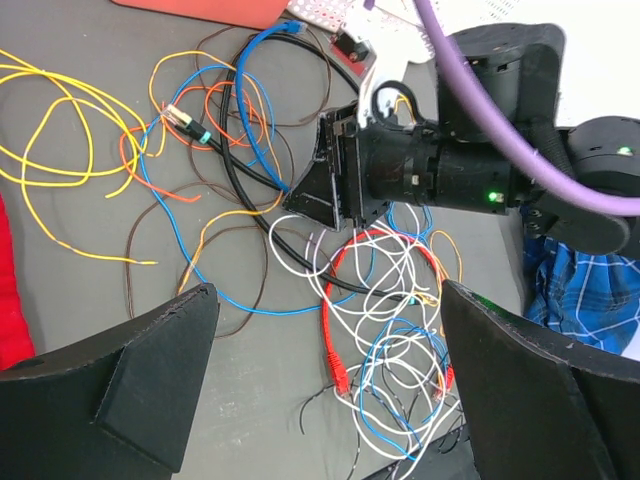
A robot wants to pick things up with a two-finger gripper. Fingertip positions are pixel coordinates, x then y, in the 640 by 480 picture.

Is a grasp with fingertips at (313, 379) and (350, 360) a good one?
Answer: Yes

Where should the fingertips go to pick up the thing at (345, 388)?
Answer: [[316, 365], [343, 355]]

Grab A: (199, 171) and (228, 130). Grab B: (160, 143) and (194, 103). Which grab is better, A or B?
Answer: B

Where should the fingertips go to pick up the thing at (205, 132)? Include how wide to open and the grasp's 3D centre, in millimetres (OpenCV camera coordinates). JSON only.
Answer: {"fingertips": [[178, 141], [197, 119]], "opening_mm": 33, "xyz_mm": [-124, -100, 353]}

